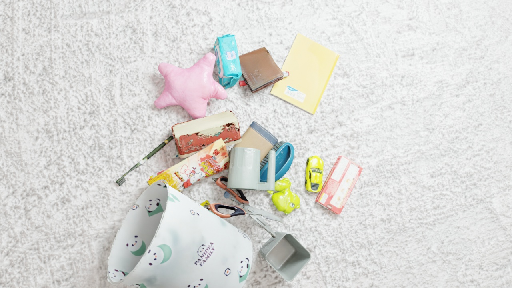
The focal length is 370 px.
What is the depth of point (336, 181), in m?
1.026
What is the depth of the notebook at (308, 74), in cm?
107.2
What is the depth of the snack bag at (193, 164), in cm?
92.7
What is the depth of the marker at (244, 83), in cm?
103.6
